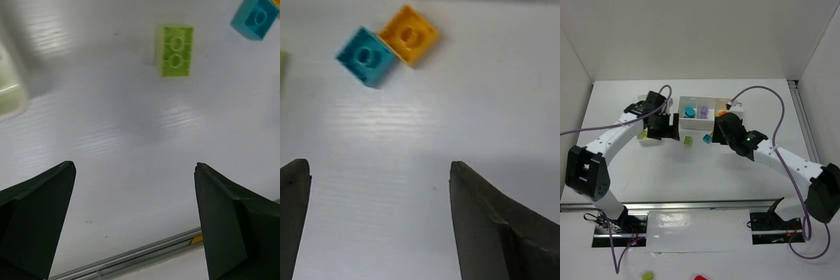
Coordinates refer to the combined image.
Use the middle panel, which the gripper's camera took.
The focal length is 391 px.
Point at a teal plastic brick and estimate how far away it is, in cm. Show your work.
Position in the image: (366, 56)
Opposite edges: (349, 40), (387, 75)
Size in the image = √((387 - 349)² + (75 - 40)²) = 52 px
Real size ≈ 3.8 cm
Distance = focal length · real size / size in the image = 391 · 3.8 / 52 = 28.6 cm
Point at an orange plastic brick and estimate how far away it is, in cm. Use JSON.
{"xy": [409, 35], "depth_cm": 28.3}
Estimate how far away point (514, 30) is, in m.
0.281
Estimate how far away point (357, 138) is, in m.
0.304
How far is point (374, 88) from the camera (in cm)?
30.1
